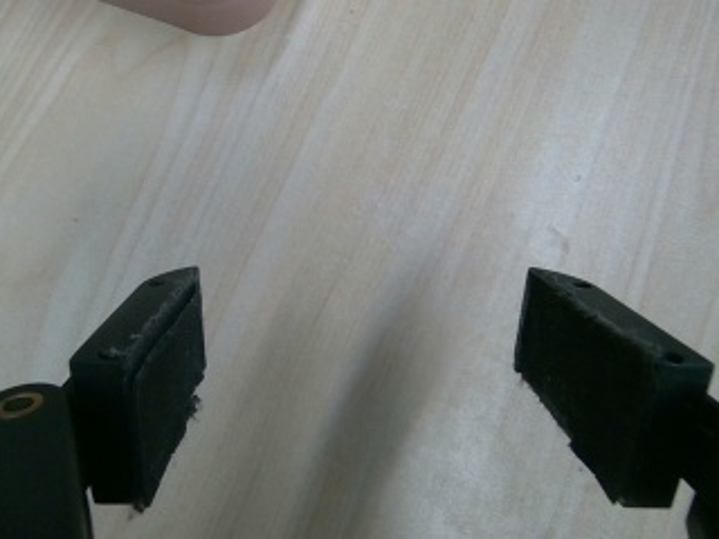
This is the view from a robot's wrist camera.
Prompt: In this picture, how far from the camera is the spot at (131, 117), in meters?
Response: 0.141

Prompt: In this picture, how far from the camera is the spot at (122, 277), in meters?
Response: 0.134

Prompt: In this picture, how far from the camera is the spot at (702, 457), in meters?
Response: 0.070

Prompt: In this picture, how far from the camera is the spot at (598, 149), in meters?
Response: 0.153

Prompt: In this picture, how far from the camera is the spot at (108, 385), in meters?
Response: 0.063

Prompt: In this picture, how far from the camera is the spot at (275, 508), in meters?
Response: 0.129

